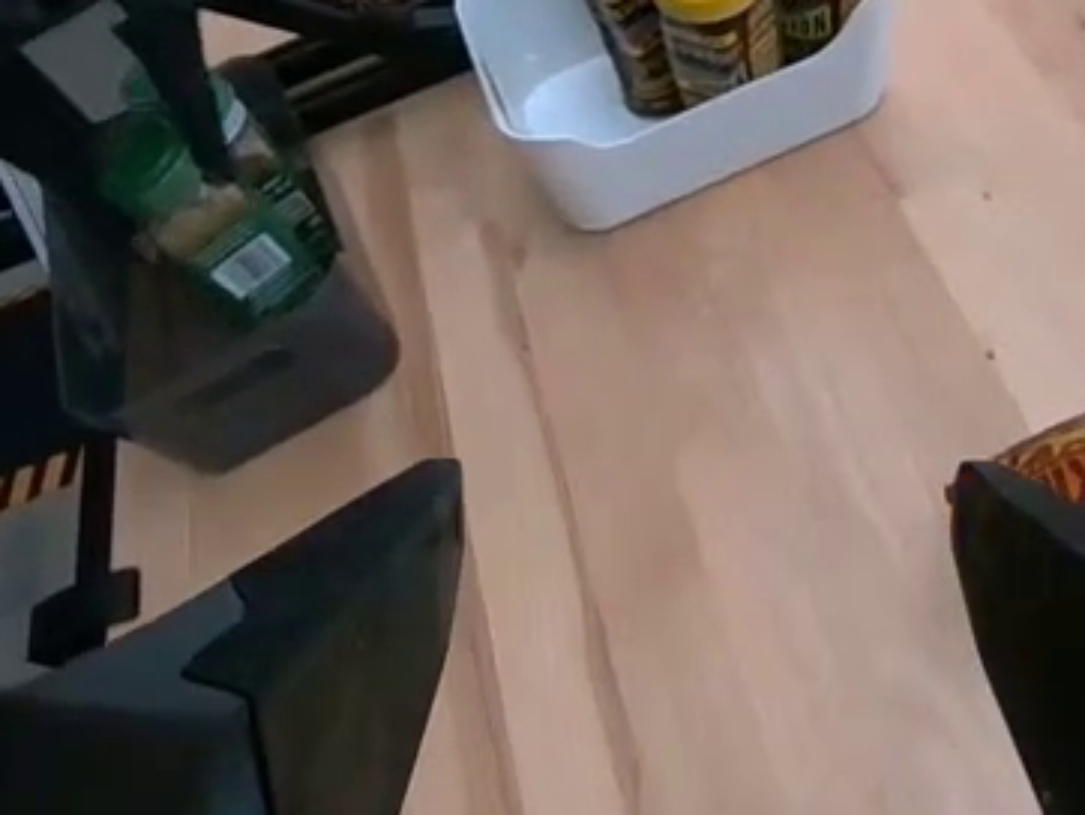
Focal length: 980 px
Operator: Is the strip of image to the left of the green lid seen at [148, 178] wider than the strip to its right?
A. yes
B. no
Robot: B
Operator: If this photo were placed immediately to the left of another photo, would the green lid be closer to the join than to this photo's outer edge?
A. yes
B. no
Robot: B
